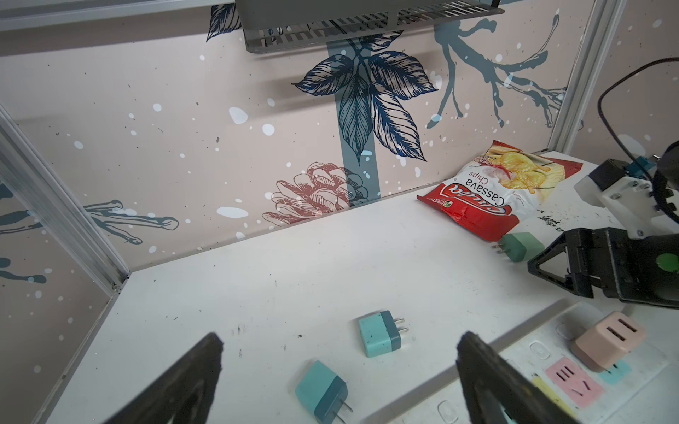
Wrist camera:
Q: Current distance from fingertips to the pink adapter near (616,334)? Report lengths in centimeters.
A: about 30.2 cm
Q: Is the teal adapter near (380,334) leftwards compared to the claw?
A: no
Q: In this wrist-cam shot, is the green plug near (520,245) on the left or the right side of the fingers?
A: right
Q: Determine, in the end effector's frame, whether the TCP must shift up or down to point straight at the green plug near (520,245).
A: down
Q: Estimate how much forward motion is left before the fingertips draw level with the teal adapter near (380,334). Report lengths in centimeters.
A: about 13.9 cm
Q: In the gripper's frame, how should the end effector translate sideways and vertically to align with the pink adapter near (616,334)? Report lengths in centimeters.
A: right 26.6 cm / down 11.5 cm
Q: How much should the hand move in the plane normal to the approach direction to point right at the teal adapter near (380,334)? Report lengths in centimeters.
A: right 5.6 cm / down 18.3 cm
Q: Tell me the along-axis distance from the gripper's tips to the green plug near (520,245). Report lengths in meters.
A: about 0.256 m
